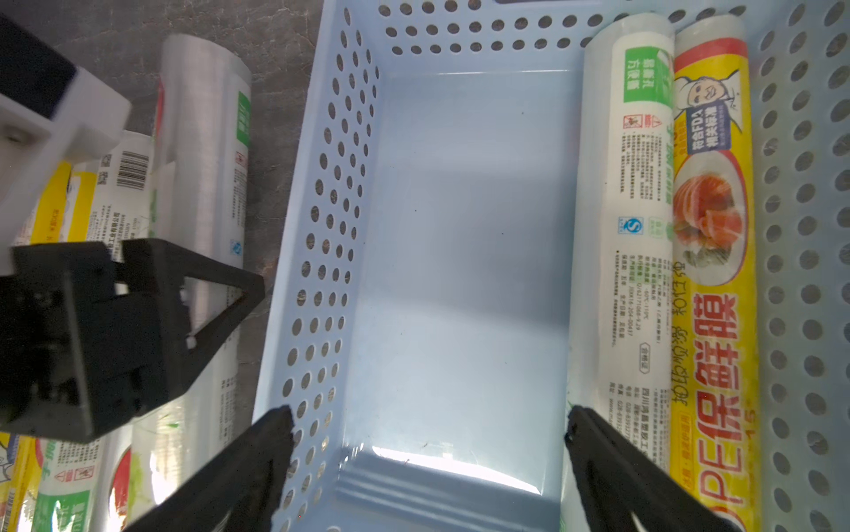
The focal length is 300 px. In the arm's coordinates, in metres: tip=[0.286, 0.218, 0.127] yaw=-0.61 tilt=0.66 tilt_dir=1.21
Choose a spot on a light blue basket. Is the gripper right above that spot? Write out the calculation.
Light blue basket: pixel (414, 359)
Where the gripper would land: (458, 370)
Gap right in the picture ≈ -0.031 m
Gap up in the picture ≈ 0.005 m
Picture right, in the arm's axes = (cos(yaw), sin(yaw)) = (cos(-0.61), sin(-0.61)) = (0.820, -0.573)
Picture up, in the arm's axes = (-sin(yaw), cos(yaw)) = (0.573, 0.820)
Move = gap right × picture right + gap up × picture up = -0.031 × (0.820, -0.573) + 0.005 × (0.573, 0.820) = (-0.023, 0.022) m
Target = tip + move = (0.286, 0.218) + (-0.023, 0.022) = (0.263, 0.240) m
Length of the move = √((-0.023)² + 0.022²) = 0.032 m
Lined up (within 0.02 m)? 0.032 ≥ 0.02, so no
